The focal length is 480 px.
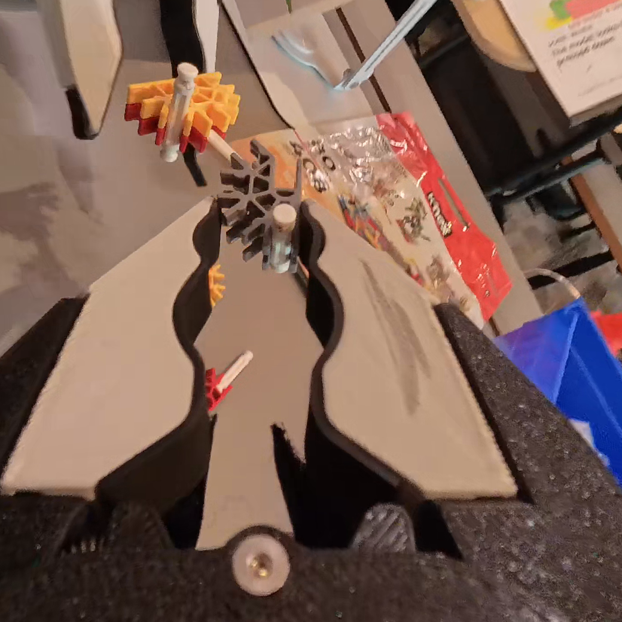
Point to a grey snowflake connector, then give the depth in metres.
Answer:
(252, 198), 0.129 metres

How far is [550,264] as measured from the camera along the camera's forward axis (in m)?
3.453

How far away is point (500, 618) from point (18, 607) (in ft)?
0.156

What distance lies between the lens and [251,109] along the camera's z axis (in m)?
0.366

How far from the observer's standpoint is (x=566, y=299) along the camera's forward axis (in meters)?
3.408

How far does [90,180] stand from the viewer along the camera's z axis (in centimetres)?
24.3

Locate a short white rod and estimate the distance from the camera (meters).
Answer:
(283, 229), 0.123 meters

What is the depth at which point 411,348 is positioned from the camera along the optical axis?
0.088 metres

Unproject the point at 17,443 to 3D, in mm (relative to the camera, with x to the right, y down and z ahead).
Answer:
(-42, 18, 66)

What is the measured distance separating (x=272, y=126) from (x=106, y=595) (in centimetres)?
37.5

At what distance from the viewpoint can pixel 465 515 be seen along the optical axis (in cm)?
6.6

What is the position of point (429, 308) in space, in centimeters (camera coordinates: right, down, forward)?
(2.3, -0.1, 9.7)

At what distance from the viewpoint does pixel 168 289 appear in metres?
0.095

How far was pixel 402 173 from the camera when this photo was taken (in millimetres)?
504
